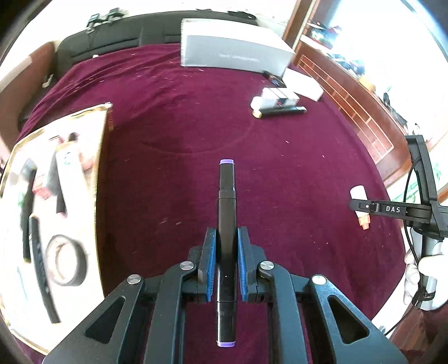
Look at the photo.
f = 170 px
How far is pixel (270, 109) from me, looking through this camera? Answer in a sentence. I'd say 30.1cm.
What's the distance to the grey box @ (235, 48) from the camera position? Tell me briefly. Maybe 31.0cm.
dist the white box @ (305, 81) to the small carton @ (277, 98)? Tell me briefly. Best guess: 18.8cm.
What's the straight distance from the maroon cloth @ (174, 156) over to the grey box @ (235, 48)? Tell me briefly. Estimated: 32.4cm.
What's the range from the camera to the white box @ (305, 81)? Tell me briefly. Roughly 36.6cm.
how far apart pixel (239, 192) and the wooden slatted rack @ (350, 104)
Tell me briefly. Close to 99.7cm.
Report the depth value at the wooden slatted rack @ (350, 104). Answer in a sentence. It's roughly 70.9cm from the lens.
